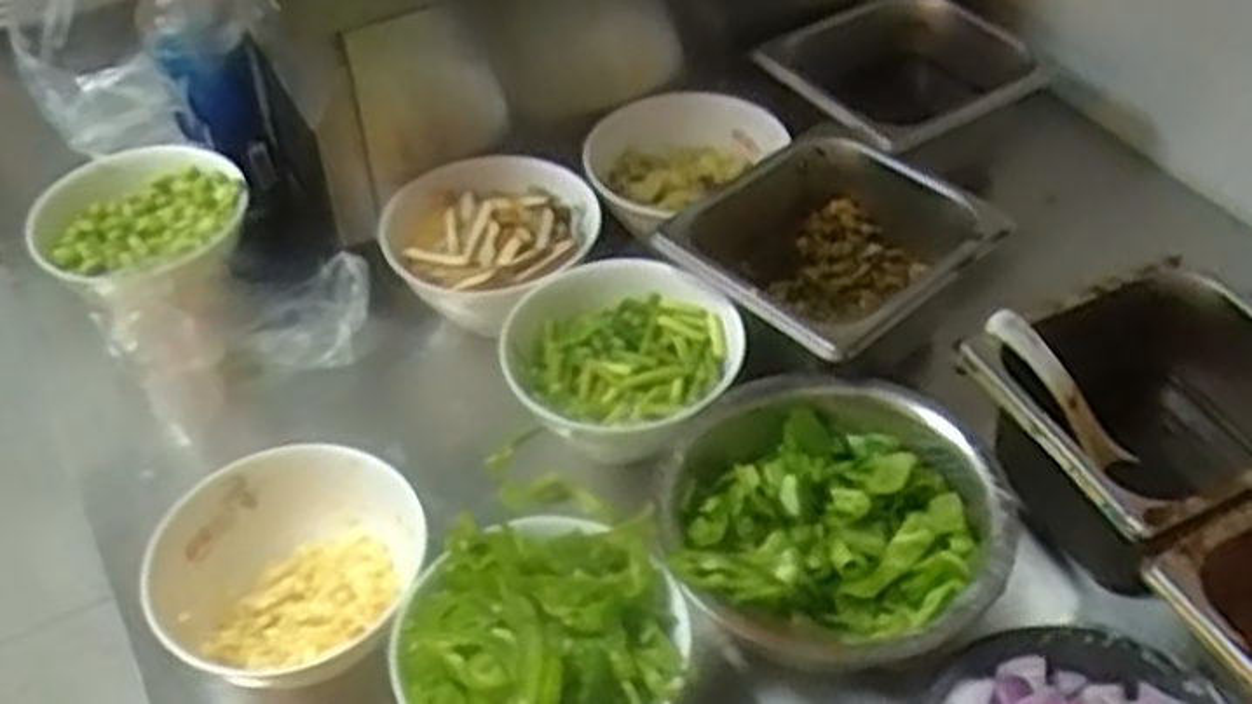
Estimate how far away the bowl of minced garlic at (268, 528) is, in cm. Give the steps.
Edges: (141, 565), (422, 565)
Real size ≈ 15.2 cm
Size in pixels = 422 − 141 = 281 px
Focal length ≈ 1280 px
Distance = focal length × real size / size in pixels = 1280 × 15.2 / 281 = 69.2 cm
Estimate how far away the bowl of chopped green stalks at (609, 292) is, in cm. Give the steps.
Edges: (694, 276), (543, 427)
Real size ≈ 13.1 cm
Size in pixels = √((694 − 543)² + (427 − 276)²) = 214 px
Distance = focal length × real size / size in pixels = 1280 × 13.1 / 214 = 78.4 cm
